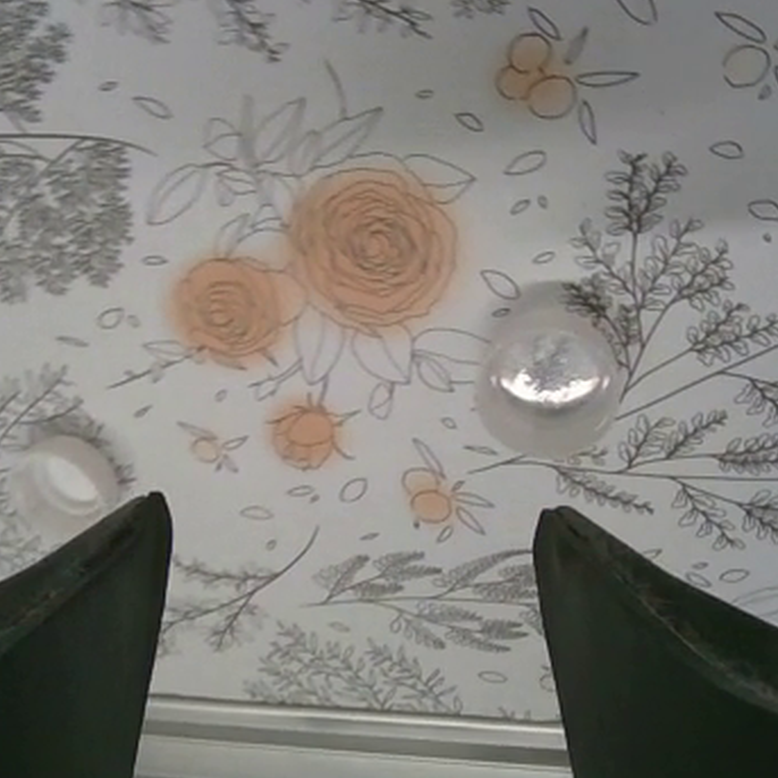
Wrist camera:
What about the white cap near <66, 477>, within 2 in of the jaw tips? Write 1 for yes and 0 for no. 0
